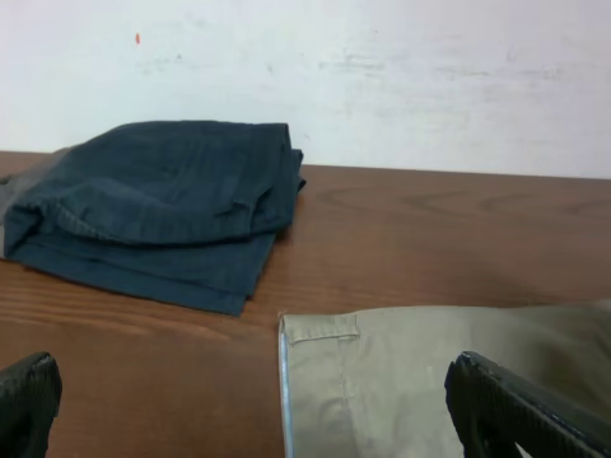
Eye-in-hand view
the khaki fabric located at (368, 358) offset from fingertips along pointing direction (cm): 16
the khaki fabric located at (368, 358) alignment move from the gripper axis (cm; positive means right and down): 8, 15
